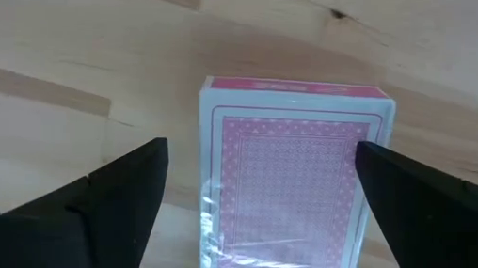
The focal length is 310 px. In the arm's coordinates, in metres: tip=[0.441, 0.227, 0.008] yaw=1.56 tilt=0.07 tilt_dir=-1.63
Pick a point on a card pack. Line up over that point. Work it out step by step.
Card pack: pixel (294, 176)
Spot straight below the gripper: (265, 152)
Gap right in the picture ≈ 0.010 m
Gap up in the picture ≈ -0.008 m
Picture right, in the arm's axes = (cos(yaw), sin(yaw)) = (cos(1.56), sin(1.56)) = (0.011, 1.000)
Picture up, in the arm's axes = (-sin(yaw), cos(yaw)) = (-1.000, 0.011)
Move = gap right · picture right + gap up · picture up = 0.010 · (0.011, 1.000) + (-0.008) · (-1.000, 0.011) = (0.008, 0.010) m
New position = tip + move = (0.441, 0.227) + (0.008, 0.010) = (0.449, 0.237) m
Length of the move = √(0.008² + 0.010²) = 0.013 m
Lined up before moving (within 0.02 m)? 0.013 < 0.02, so yes
